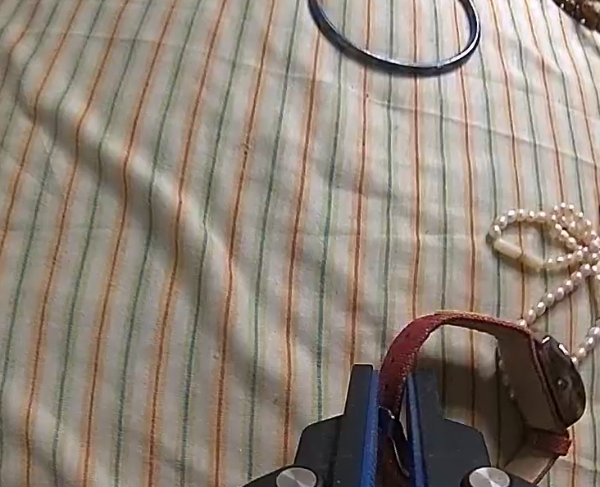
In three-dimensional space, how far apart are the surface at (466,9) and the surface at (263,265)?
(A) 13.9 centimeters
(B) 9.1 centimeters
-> (A) 13.9 centimeters
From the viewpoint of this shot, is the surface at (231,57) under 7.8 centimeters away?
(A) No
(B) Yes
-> (A) No
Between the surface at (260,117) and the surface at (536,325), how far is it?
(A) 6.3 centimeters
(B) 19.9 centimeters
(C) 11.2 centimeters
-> (C) 11.2 centimeters
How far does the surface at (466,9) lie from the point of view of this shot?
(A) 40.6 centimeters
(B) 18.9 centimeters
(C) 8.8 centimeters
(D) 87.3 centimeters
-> (B) 18.9 centimeters
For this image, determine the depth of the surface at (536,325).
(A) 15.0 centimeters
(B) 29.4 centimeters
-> (A) 15.0 centimeters
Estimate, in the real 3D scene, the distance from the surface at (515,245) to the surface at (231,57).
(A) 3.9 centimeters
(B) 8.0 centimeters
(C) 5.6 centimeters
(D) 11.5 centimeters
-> (D) 11.5 centimeters
